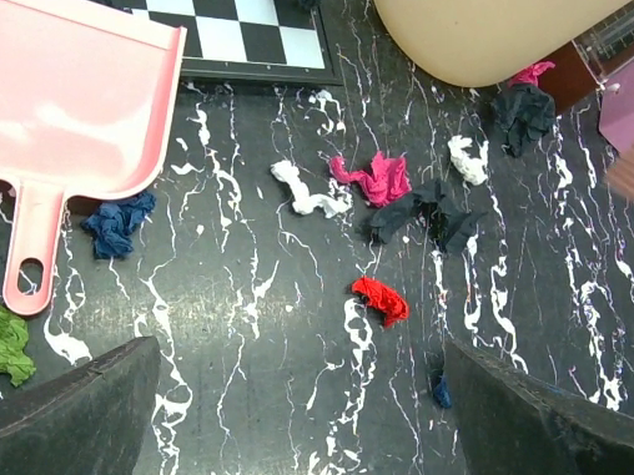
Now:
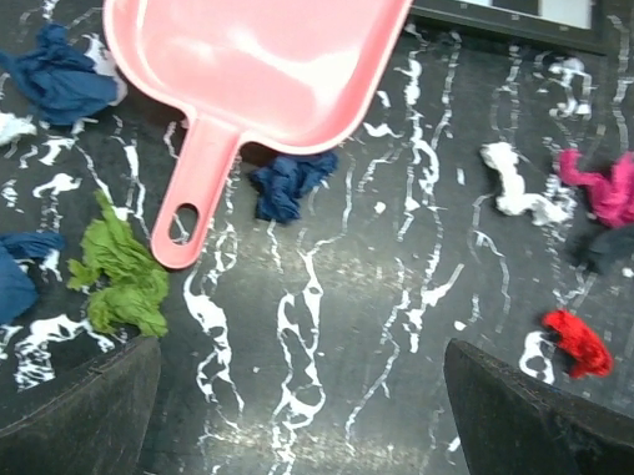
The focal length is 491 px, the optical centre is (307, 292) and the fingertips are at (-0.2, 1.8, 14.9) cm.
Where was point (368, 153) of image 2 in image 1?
[180, 189]
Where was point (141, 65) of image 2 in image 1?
out of view
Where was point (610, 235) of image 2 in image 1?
[382, 212]
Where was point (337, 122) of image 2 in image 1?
[146, 167]
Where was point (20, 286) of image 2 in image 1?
out of view
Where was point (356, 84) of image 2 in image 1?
[153, 135]
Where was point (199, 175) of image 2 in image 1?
[34, 232]
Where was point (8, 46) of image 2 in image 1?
out of view
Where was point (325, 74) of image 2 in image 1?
[126, 131]
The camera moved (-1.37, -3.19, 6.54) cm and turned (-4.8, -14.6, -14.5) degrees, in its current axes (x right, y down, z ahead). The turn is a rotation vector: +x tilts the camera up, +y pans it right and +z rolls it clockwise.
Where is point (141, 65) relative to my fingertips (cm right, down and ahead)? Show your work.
In image 1: out of view, so can't triangulate
Depth by eye: about 25.0 cm
Right of the camera: about -8.6 cm
Down from the camera: about -11.7 cm
From the fingertips = (right, down, depth) - fingertips = (-8.6, -11.7, 25.0) - (-0.2, 1.8, 14.9) = (-8.4, -13.5, 10.1) cm
Would closing now pinch that exact spot? no
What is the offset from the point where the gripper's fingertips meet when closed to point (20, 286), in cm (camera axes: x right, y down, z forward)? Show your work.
In image 1: out of view, so can't triangulate
Depth by eye: about 24.1 cm
Right of the camera: about -14.3 cm
Down from the camera: about -0.3 cm
From the fingertips = (right, down, depth) - fingertips = (-14.3, -0.3, 24.1) - (-0.2, 1.8, 14.9) = (-14.1, -2.1, 9.2) cm
Would closing now pinch that exact spot? no
